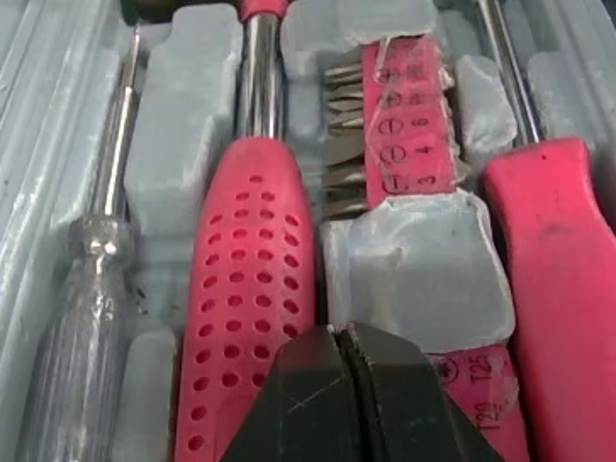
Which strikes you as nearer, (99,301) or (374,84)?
(99,301)

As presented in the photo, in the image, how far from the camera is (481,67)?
143 millimetres

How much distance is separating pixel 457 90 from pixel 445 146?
19 mm

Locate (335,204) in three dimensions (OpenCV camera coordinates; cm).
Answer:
(0.5, -0.5, 12.4)

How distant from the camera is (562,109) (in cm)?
13.5

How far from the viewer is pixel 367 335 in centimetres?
9.4

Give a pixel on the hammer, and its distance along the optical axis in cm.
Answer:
(250, 279), 10.9 cm

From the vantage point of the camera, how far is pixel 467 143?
0.427 ft

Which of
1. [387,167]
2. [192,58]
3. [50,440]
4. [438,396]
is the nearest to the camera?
[438,396]

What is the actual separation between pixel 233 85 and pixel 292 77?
14 mm

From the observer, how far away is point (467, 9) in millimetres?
163

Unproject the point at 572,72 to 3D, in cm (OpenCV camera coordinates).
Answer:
(5.4, -3.2, 14.2)

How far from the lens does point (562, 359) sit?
9.7cm

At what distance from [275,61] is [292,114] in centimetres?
1.5

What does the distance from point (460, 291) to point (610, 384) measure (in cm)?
2.6

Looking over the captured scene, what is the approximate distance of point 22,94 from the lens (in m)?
0.136

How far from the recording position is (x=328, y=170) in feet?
0.431

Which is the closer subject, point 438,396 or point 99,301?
point 438,396
